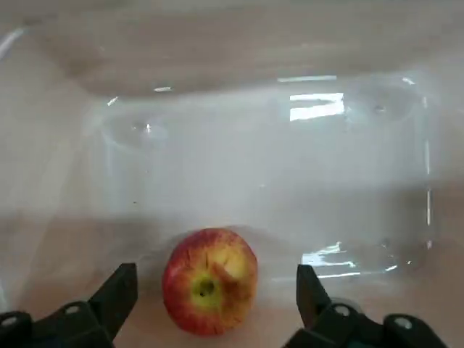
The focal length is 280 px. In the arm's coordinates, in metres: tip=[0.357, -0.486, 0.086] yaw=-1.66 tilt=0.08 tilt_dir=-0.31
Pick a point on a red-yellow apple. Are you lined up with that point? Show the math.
Red-yellow apple: at (210, 277)
Spot straight below the gripper: (220, 254)
Error right in the image ≈ -0.007 m
Error up in the image ≈ -0.014 m
Image right, in the arm's axes = (cos(yaw), sin(yaw)) = (cos(-1.66), sin(-1.66)) = (-0.089, -0.996)
Image up, in the arm's axes = (-sin(yaw), cos(yaw)) = (0.996, -0.089)
Move = error right * image right + error up * image up = -0.007 * (-0.089, -0.996) + (-0.014) * (0.996, -0.089) = (-0.013, 0.008) m
Goal = tip + move = (0.357, -0.486) + (-0.013, 0.008) = (0.344, -0.478) m
Distance to move = sqrt((-0.013)^2 + 0.008^2) = 0.015 m
Lined up (within 0.02 m)? 0.015 < 0.02, so yes
